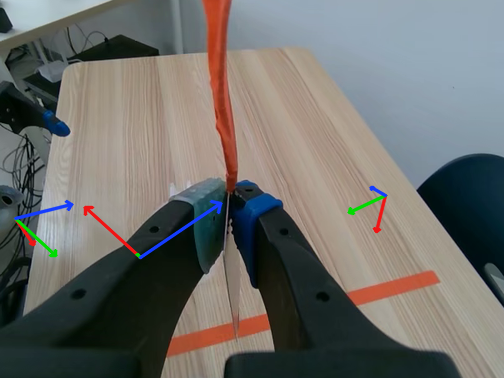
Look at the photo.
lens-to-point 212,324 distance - 402 mm
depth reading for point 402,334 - 402 mm
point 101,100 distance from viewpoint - 671 mm
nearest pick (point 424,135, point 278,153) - Point 278,153
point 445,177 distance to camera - 570 mm
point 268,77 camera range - 756 mm
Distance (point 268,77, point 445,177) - 432 mm
